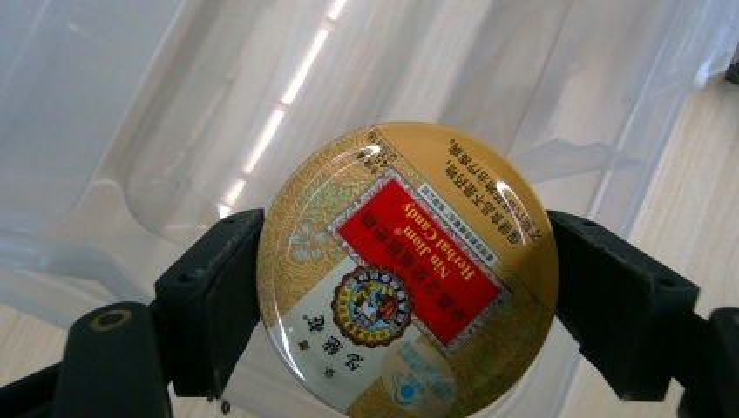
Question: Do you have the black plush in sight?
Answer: no

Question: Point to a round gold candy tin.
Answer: column 405, row 272

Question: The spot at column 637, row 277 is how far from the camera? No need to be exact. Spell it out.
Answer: three inches

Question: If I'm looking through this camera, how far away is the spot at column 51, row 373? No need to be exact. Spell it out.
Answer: two inches

